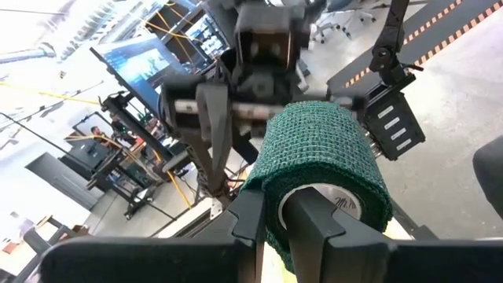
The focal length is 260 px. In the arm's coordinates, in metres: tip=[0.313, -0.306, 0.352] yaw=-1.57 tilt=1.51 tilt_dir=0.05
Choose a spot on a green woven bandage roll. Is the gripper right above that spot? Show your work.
Green woven bandage roll: pixel (315, 152)
Spot straight below the gripper: (277, 188)
Error right in the image ≈ 0.023 m
Error up in the image ≈ -0.012 m (as if seen from straight overhead; perspective puts the point's pixel above the landing spot)
Image right, in the arm's axes = (cos(yaw), sin(yaw)) = (cos(-1.57), sin(-1.57)) = (0.001, -1.000)
Image up, in the arm's axes = (-sin(yaw), cos(yaw)) = (1.000, 0.001)
Move = error right × image right + error up × image up = 0.023 × (0.001, -1.000) + (-0.012) × (1.000, 0.001) = (-0.012, -0.023) m
Goal = tip + move = (0.313, -0.306) + (-0.012, -0.023) = (0.301, -0.329) m
Length of the move = √((-0.012)² + (-0.023)²) = 0.026 m
Lined up (within 0.02 m)? 0.026 ≥ 0.02, so no
